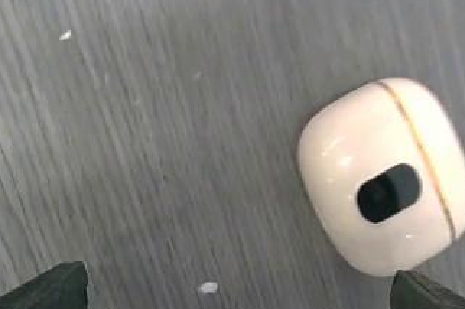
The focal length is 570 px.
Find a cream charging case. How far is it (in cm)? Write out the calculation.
Position in the image: (386, 175)
Edges: (347, 96), (428, 257)
Apparent span = √((428 − 347)² + (257 − 96)²) = 180 px
True span ≈ 5.0 cm
Distance from the camera = focal length × true span ÷ apparent span = 570 × 5.0 ÷ 180 = 15.8 cm
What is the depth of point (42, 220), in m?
0.154
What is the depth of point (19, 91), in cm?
14.7
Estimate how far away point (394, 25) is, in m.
0.169
